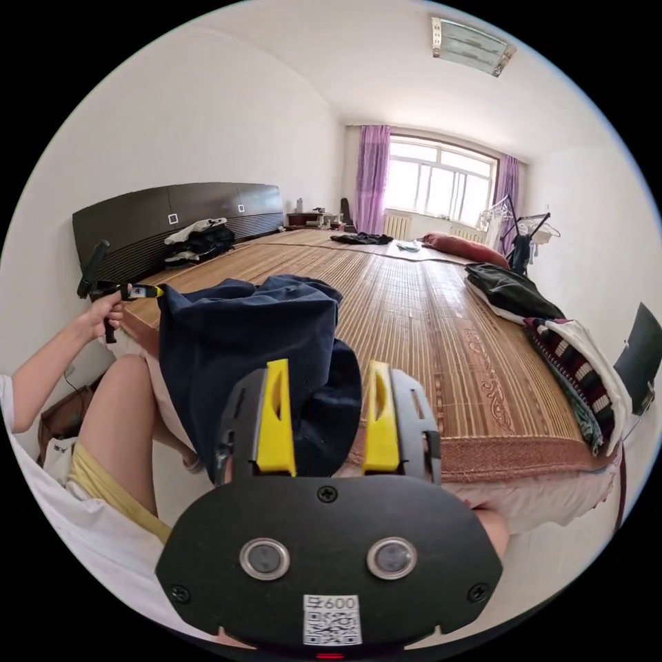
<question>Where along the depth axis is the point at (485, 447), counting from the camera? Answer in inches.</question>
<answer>9.4 in.</answer>
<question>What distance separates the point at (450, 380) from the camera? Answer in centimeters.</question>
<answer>38.5 cm.</answer>
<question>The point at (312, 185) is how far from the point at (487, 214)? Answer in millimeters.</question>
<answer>3832 mm.</answer>
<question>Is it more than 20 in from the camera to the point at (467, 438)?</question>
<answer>No.</answer>
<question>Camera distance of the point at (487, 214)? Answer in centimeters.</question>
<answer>295.2 cm.</answer>
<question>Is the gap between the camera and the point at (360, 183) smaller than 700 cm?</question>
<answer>Yes.</answer>
